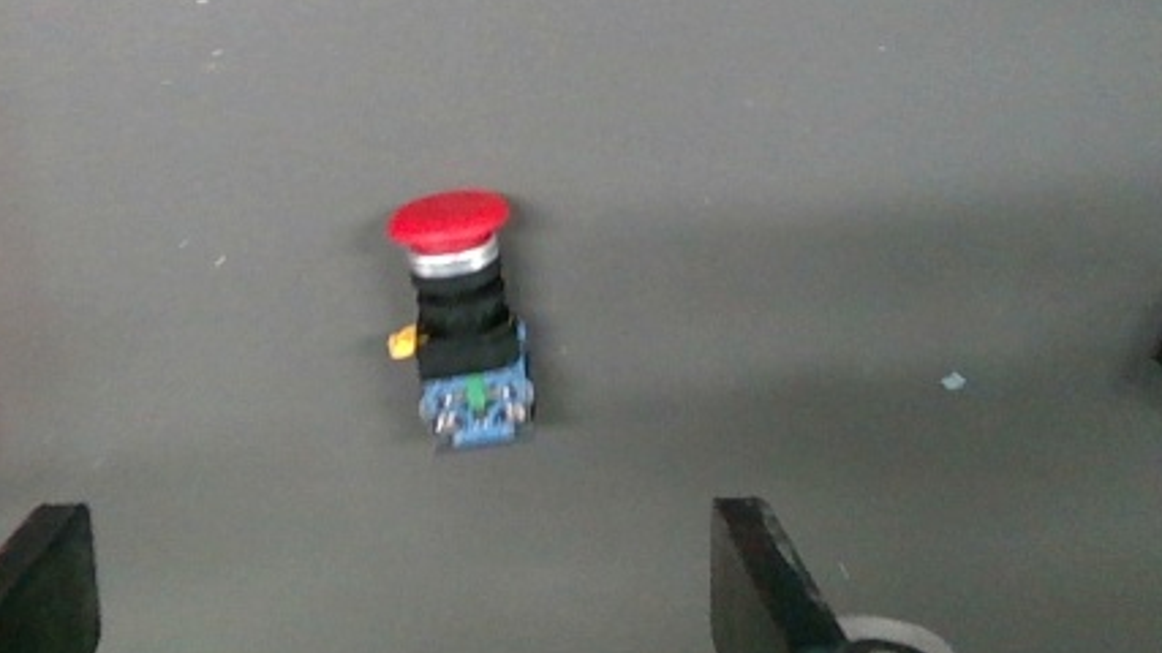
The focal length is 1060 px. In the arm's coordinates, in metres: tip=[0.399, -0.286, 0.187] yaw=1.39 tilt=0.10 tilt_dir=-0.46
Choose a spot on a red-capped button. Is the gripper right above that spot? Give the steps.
Red-capped button: pixel (444, 221)
Where the gripper would land: (454, 279)
Offset right in the picture ~ -0.002 m
Offset up in the picture ~ 0.017 m
Picture right, in the arm's axes = (cos(yaw), sin(yaw)) = (cos(1.39), sin(1.39)) = (0.180, 0.984)
Picture up, in the arm's axes = (-sin(yaw), cos(yaw)) = (-0.984, 0.180)
Move = offset right * picture right + offset up * picture up = -0.002 * (0.180, 0.984) + 0.017 * (-0.984, 0.180) = (-0.017, 0.001) m
Goal = tip + move = (0.399, -0.286) + (-0.017, 0.001) = (0.382, -0.285) m
Distance to move = sqrt((-0.017)**2 + 0.001**2) = 0.017 m
Lined up (within 0.02 m)? 0.017 < 0.02, so yes
